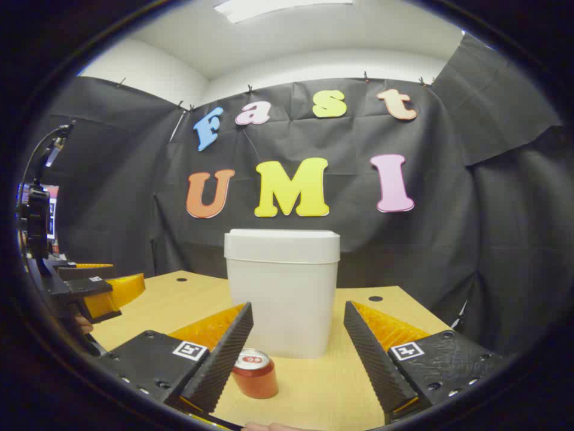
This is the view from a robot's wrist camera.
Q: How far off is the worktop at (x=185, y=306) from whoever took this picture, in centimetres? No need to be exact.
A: 52
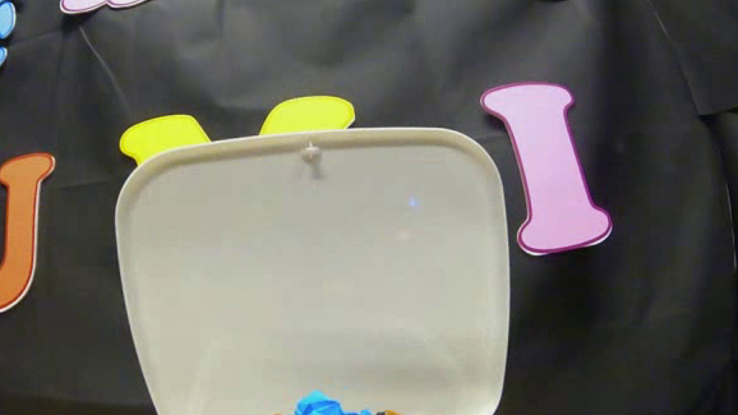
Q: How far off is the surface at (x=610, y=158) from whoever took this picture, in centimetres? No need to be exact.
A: 57
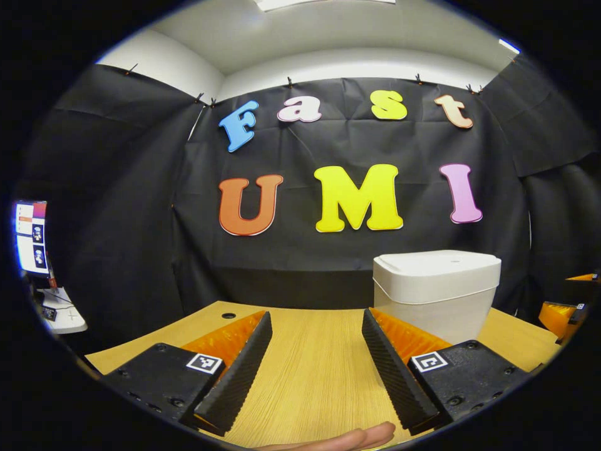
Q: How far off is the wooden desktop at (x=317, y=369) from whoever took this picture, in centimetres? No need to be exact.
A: 31
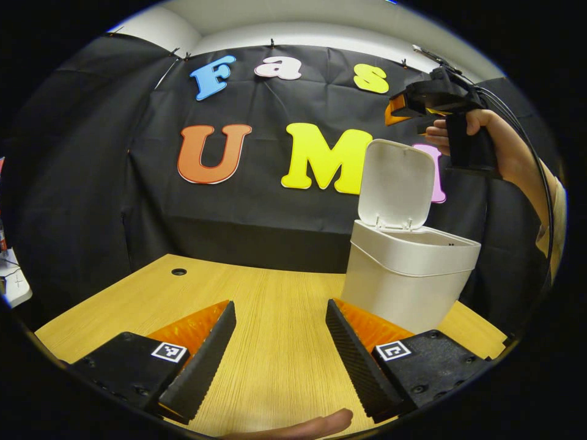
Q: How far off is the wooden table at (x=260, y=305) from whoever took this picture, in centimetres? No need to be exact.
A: 42
